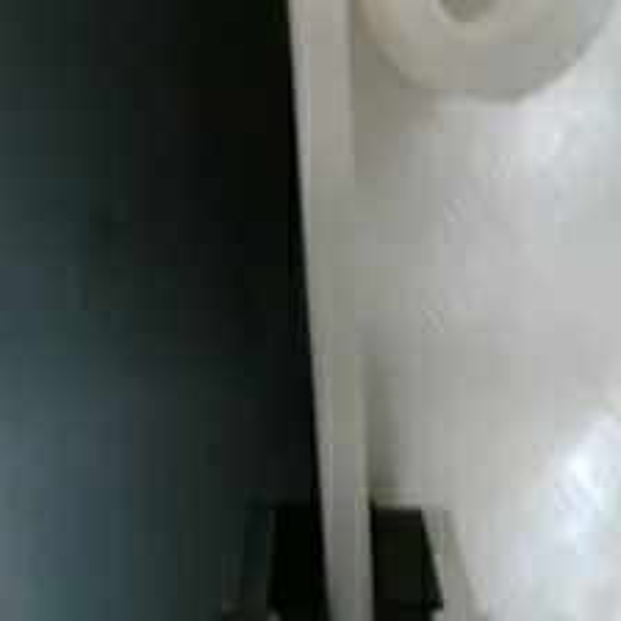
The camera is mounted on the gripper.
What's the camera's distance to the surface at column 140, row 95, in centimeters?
8.3 centimeters
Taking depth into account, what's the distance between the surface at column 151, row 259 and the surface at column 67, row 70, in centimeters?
2.4 centimeters
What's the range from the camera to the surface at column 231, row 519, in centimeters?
10.4 centimeters
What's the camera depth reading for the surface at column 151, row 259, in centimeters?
8.8 centimeters
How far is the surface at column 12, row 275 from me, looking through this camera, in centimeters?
8.9 centimeters
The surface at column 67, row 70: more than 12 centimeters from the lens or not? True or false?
false
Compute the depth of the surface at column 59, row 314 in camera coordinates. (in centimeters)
9.0 centimeters
